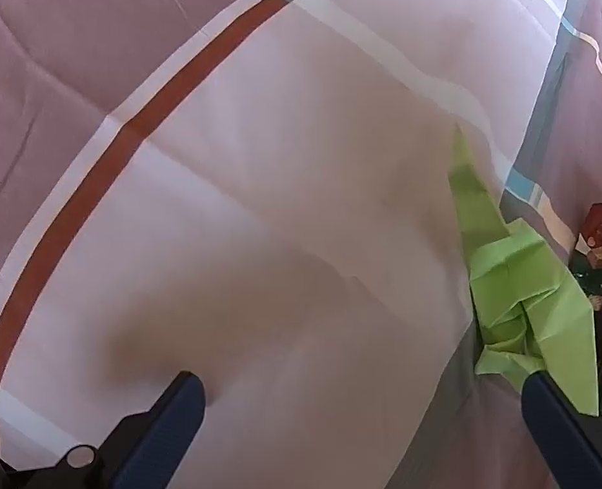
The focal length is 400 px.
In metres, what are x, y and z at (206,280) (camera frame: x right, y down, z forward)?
(-0.032, 0.012, 0.130)

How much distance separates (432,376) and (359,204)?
7.7cm

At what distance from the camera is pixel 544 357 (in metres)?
0.14

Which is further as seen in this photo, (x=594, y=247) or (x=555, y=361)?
(x=594, y=247)

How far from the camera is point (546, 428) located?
81 mm

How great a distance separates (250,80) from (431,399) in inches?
5.87

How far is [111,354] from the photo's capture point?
11.5 centimetres

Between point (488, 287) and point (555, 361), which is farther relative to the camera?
point (488, 287)

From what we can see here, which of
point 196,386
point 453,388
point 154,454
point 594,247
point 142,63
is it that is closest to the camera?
point 154,454

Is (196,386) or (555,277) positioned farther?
(555,277)

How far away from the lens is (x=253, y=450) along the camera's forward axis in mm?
125

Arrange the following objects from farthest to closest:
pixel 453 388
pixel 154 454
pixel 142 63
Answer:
1. pixel 453 388
2. pixel 142 63
3. pixel 154 454

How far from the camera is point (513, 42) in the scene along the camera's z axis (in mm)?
212

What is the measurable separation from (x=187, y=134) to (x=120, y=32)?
0.06 metres

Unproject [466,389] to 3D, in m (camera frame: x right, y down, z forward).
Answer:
(0.072, 0.065, 0.157)

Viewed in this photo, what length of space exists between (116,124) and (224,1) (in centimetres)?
7.2

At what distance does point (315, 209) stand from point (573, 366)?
0.12 m

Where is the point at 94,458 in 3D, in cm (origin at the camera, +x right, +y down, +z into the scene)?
(-4.6, 4.3, 6.7)

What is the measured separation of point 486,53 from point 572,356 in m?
0.18

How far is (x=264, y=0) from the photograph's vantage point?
15.3 centimetres

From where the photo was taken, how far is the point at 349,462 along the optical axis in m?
0.14

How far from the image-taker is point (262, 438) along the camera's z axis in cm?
12.7

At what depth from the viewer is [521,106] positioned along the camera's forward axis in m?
0.20
